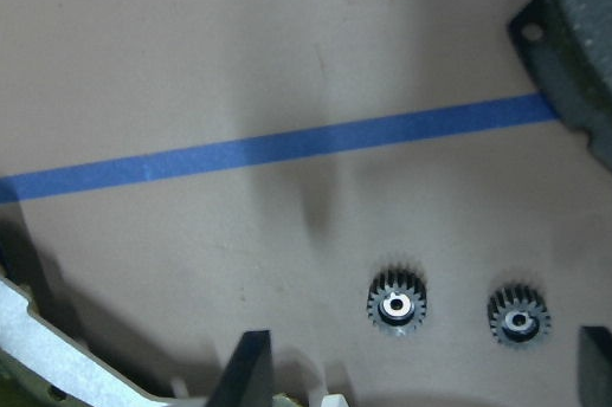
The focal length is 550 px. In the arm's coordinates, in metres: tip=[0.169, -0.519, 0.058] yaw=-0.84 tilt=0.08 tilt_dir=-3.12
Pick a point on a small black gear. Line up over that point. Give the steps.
Small black gear: at (395, 305)
Where the gripper would land: (420, 285)
Offset right in the picture: about -0.009 m
Offset up in the picture: about -0.008 m
Picture right, in the arm's axes = (cos(yaw), sin(yaw)) = (cos(-0.84), sin(-0.84)) = (0.667, -0.745)
Picture up, in the arm's axes = (-sin(yaw), cos(yaw)) = (0.745, 0.667)
Move = offset right * picture right + offset up * picture up = -0.009 * (0.667, -0.745) + (-0.008) * (0.745, 0.667) = (-0.012, 0.001) m
New position = tip + move = (0.169, -0.519) + (-0.012, 0.001) = (0.157, -0.518) m
Length of the move = sqrt((-0.012)^2 + 0.001^2) = 0.012 m
Lined up already (within 0.02 m)? 0.012 < 0.02, so yes
